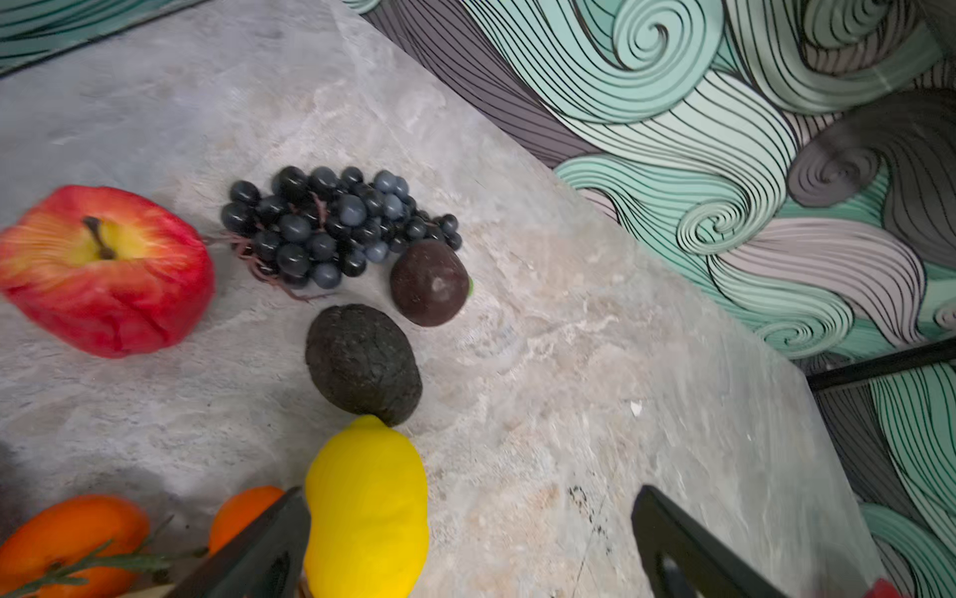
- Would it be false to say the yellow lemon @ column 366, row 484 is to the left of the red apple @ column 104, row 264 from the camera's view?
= yes
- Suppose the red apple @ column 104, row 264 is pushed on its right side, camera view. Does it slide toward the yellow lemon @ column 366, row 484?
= no
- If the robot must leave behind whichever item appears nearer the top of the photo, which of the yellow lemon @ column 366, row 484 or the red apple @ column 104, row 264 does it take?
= the yellow lemon
